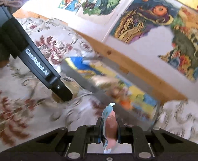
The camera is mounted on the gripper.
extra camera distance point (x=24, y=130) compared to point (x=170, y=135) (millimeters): 121
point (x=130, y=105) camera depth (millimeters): 324
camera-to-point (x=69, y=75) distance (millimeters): 394
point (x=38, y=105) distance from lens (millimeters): 259
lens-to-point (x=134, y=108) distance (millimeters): 322
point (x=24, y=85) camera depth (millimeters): 290
